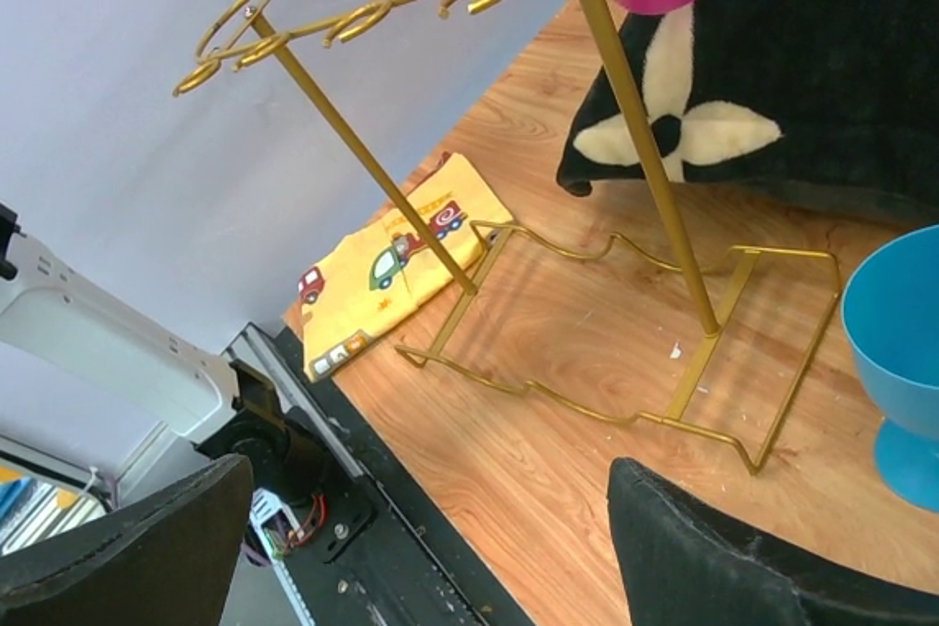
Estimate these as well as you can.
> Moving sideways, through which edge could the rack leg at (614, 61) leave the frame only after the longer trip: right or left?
Left
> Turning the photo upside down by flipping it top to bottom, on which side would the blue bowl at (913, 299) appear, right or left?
Right
